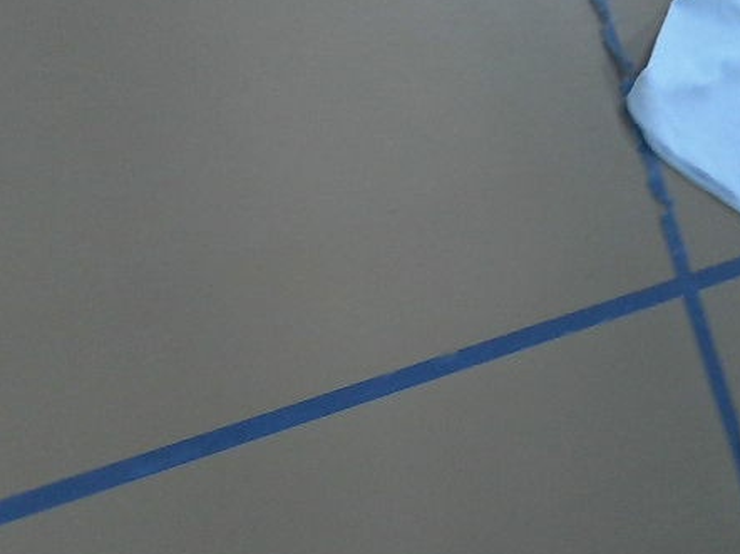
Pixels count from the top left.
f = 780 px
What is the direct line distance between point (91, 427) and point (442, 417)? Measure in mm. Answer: Best guess: 162 mm.
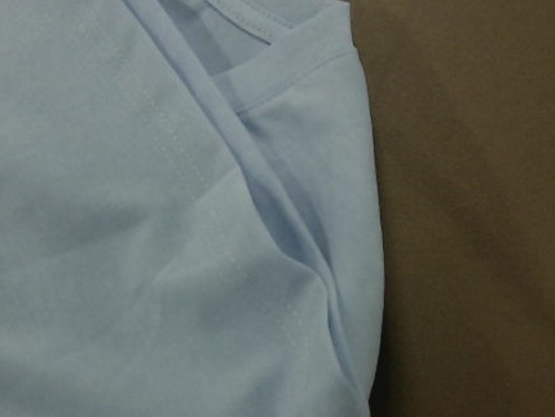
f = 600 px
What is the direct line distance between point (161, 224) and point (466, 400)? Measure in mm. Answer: Best guess: 115 mm.
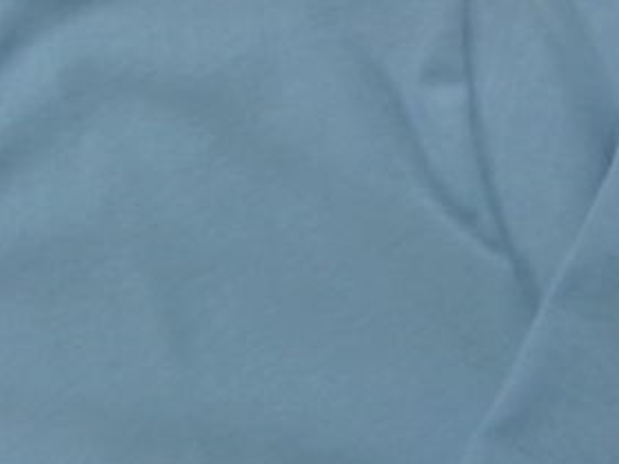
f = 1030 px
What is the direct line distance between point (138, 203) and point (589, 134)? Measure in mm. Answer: Best guess: 109 mm.
